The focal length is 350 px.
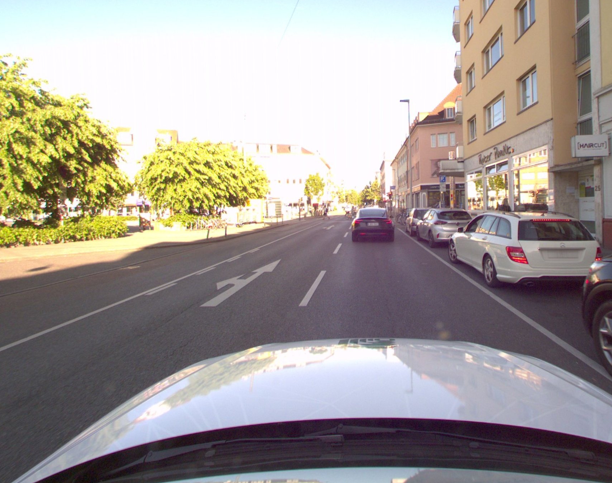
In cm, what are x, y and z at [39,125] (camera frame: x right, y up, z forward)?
(-1096, 492, 1625)

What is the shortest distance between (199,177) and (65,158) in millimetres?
8963

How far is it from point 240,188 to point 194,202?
19.1ft

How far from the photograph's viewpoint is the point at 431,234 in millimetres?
12052

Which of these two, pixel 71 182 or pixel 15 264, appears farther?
pixel 71 182

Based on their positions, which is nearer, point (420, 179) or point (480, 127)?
point (480, 127)

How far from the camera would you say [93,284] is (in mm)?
8914

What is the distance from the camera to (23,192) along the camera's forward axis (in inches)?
665

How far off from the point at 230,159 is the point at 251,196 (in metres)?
5.52

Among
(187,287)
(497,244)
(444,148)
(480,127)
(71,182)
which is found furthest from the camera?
(444,148)

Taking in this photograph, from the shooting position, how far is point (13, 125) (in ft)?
50.0

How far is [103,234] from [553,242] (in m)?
21.2

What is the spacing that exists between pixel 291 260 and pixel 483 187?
1374 cm

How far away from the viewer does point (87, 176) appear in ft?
62.4

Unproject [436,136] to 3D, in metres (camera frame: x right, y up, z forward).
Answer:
(15.70, 12.34, 38.64)

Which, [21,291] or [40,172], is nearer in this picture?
[21,291]

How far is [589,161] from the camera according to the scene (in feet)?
28.9

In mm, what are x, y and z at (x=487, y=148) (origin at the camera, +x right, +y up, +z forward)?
(9922, 4994, 17281)

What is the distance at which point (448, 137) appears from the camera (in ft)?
125

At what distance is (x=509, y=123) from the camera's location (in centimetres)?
1441

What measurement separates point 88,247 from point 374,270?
547 inches

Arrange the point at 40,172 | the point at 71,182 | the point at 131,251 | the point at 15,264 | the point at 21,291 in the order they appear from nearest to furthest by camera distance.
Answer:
the point at 21,291 < the point at 15,264 < the point at 131,251 < the point at 40,172 < the point at 71,182

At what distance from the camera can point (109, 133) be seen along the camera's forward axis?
65.6 feet
